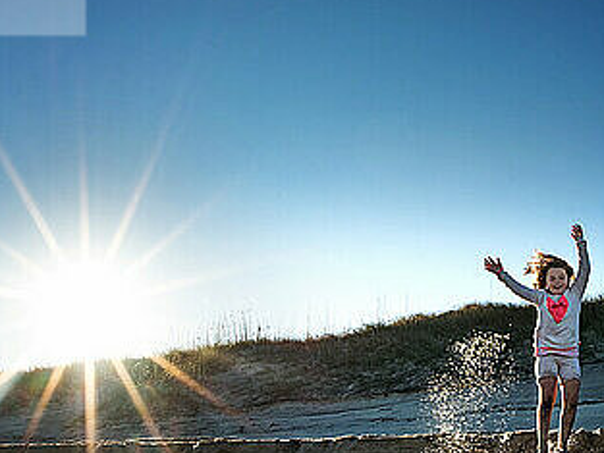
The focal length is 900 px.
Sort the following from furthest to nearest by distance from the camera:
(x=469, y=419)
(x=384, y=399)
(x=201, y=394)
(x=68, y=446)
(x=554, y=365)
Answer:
(x=201, y=394) → (x=384, y=399) → (x=469, y=419) → (x=68, y=446) → (x=554, y=365)

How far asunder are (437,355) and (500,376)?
1.53 metres

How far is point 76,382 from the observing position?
15.7 metres

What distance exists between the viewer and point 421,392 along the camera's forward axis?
1257cm

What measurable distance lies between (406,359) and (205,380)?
11.3 feet

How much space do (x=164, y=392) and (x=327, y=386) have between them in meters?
2.80

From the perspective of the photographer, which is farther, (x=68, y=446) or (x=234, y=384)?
(x=234, y=384)

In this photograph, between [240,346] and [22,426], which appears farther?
[240,346]

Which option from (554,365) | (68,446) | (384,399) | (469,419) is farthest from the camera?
(384,399)

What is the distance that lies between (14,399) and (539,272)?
1235 centimetres

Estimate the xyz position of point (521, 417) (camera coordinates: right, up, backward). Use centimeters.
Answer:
(243, -211, -969)

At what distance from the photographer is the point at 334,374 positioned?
46.2 ft

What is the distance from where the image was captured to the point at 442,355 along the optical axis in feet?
45.8

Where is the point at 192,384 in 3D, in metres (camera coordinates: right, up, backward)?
(-1.81, -2.62, -14.93)

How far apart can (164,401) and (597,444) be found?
10.4 meters

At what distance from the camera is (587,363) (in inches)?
484

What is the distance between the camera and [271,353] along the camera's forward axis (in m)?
15.9

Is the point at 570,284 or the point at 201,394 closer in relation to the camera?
the point at 570,284

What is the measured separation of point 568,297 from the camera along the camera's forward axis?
4844mm

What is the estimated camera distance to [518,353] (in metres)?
13.5

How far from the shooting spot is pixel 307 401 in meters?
13.1

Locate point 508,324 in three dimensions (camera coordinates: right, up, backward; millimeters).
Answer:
(3451, -1646, -14760)

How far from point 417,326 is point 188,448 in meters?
10.6
